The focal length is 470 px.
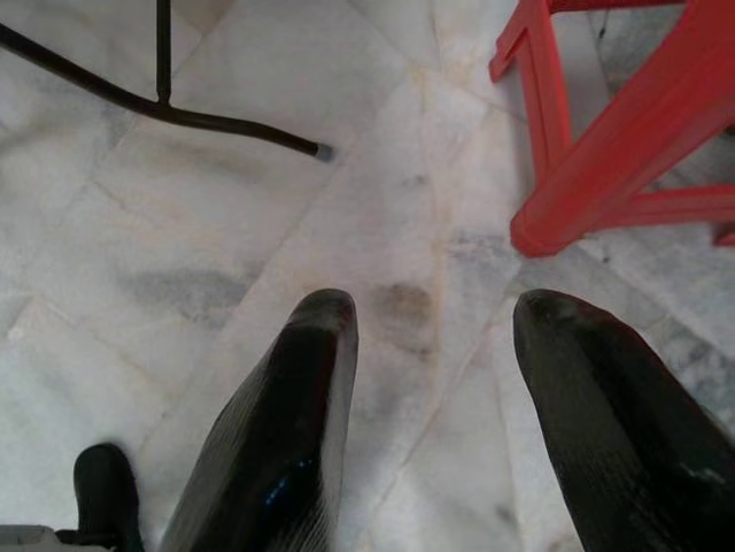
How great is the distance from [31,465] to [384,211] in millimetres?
619

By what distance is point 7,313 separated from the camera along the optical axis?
0.695 meters

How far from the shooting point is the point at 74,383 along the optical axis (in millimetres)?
668

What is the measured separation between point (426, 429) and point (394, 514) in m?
0.120

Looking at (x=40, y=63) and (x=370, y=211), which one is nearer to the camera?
(x=40, y=63)

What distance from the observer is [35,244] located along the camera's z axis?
71.6cm

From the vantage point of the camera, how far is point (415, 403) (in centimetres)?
65.3

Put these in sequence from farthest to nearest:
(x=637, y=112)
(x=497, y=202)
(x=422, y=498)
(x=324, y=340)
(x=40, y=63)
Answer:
(x=497, y=202)
(x=422, y=498)
(x=40, y=63)
(x=637, y=112)
(x=324, y=340)

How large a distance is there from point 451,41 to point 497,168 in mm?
234

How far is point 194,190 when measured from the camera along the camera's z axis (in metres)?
0.721

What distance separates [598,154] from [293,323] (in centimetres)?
47.7

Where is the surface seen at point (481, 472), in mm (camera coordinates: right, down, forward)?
(157, 273, 635)

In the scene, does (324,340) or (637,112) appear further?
(637,112)

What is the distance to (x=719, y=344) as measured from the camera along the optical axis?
66.9cm

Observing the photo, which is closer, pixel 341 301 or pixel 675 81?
pixel 341 301

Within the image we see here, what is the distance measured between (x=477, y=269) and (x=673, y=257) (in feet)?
0.972

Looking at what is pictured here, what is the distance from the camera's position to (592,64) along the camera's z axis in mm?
743

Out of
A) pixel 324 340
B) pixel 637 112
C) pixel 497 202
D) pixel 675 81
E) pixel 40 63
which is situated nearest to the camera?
pixel 324 340

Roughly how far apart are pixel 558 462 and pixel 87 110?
89.5 cm

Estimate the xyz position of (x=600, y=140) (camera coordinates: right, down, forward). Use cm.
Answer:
(23.3, -13.3, 46.2)

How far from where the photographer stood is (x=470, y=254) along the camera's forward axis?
27.27 inches

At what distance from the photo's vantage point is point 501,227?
2.295ft

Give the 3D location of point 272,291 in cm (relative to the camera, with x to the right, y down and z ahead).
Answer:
(-14.0, 2.7, 68.6)
